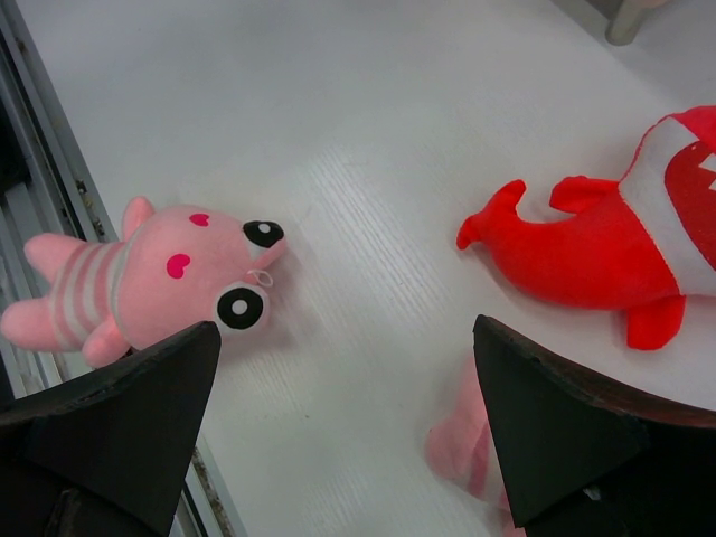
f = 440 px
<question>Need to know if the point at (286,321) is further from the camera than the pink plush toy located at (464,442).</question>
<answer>Yes.</answer>
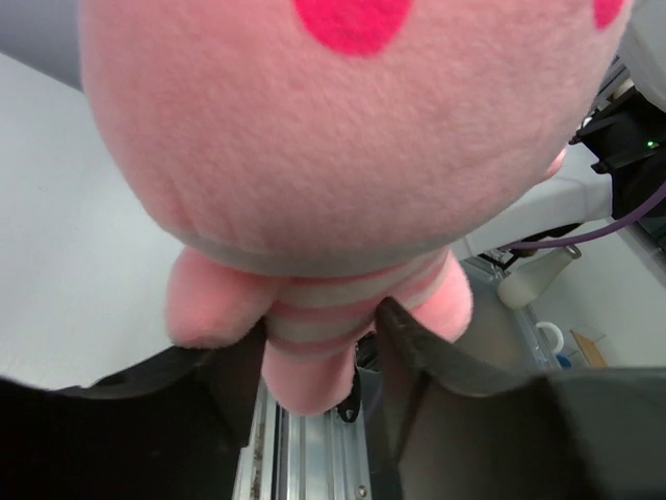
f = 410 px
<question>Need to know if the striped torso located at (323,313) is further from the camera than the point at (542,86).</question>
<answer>Yes.</answer>
